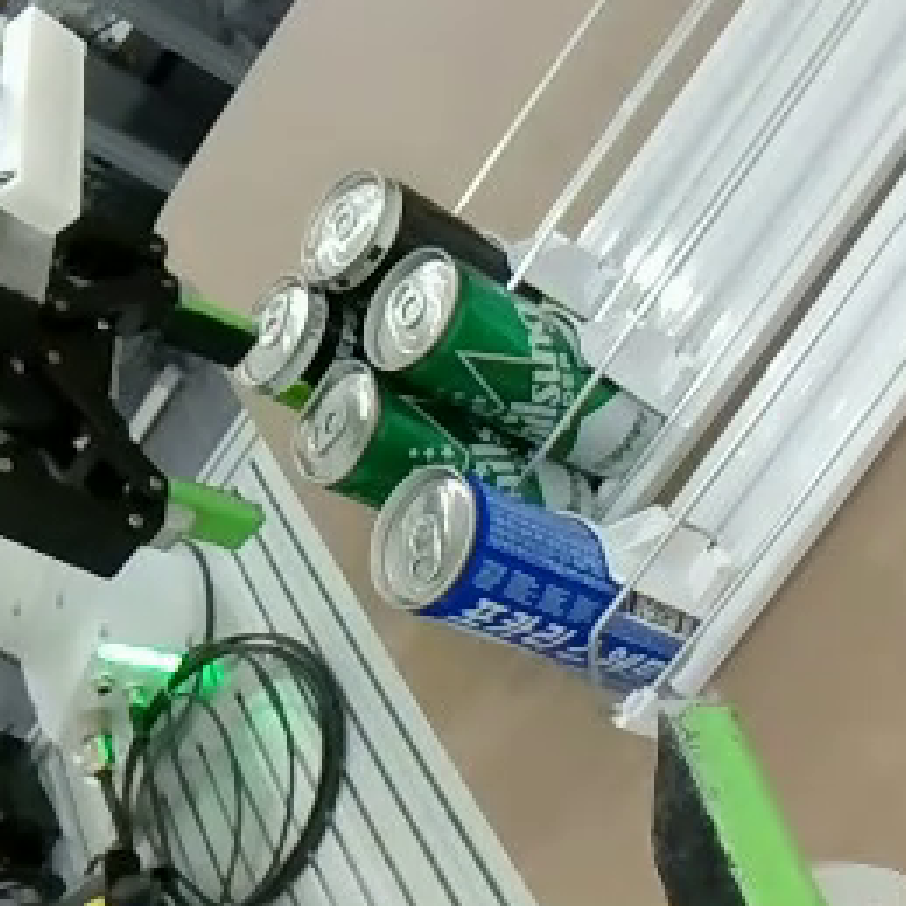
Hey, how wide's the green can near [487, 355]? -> ~54 mm.
